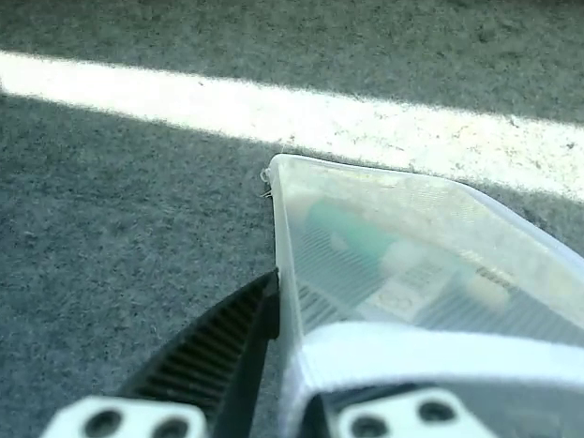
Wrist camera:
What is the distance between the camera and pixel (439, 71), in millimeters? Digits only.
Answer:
298
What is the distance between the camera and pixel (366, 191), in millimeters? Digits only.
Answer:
263
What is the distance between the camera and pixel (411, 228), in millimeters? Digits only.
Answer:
255
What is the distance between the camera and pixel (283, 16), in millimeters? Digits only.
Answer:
309
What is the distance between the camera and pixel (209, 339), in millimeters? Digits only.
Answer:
102
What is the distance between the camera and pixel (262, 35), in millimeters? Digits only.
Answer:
305
